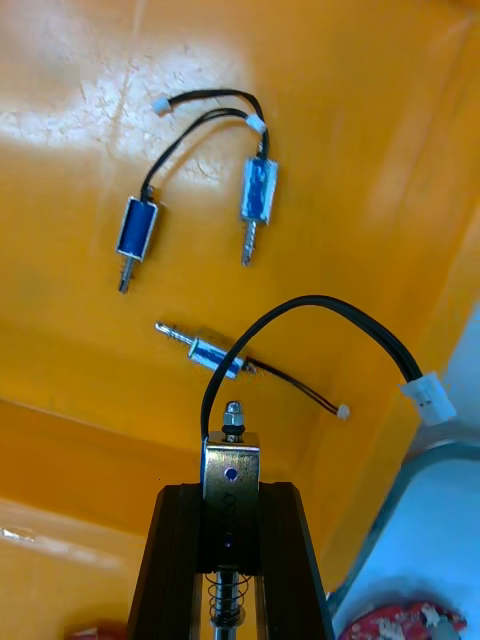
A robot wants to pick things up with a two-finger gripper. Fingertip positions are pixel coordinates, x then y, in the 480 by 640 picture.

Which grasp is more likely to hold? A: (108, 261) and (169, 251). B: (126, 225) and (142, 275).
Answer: A

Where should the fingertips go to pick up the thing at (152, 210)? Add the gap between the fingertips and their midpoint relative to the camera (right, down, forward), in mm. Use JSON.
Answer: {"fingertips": [[106, 220], [173, 244]], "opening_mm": 38, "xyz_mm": [-48, -42, 210]}

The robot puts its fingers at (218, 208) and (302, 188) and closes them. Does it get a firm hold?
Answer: Yes

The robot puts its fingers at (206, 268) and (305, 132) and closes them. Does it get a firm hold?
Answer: Yes

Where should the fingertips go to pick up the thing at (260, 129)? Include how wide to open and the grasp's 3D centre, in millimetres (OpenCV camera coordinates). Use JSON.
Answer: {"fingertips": [[197, 233], [327, 155]], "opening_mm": 76, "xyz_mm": [15, -58, 201]}

